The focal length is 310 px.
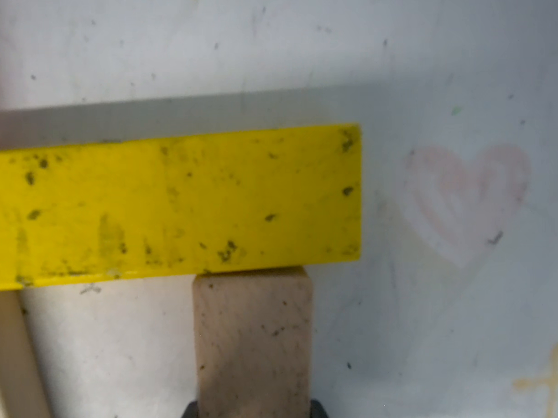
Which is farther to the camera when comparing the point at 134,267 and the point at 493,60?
the point at 493,60

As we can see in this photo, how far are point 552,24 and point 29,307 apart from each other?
6.08 inches

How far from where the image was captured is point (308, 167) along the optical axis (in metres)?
0.070

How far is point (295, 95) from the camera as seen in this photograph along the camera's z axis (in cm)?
8.2

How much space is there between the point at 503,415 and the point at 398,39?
11.2 cm

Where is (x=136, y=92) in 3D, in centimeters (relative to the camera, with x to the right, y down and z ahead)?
(-3.6, -2.7, 7.6)

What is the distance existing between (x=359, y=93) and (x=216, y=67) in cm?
3.7

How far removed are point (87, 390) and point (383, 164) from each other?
0.105 metres

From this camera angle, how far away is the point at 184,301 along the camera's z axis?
8.4 centimetres

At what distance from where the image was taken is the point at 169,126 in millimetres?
78

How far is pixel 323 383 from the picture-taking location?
0.092m

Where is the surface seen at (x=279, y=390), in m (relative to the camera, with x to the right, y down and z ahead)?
(0.000, 0.042, 0.073)

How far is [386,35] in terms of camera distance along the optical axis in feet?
0.274

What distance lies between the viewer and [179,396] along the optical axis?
0.285 ft

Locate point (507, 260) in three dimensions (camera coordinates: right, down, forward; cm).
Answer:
(6.5, 1.5, 9.6)

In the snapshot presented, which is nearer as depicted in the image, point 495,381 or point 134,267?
point 134,267

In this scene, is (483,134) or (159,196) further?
(483,134)

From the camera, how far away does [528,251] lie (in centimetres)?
9.6

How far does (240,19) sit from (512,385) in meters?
0.128

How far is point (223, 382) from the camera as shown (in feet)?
0.234

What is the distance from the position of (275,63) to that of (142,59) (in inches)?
1.29
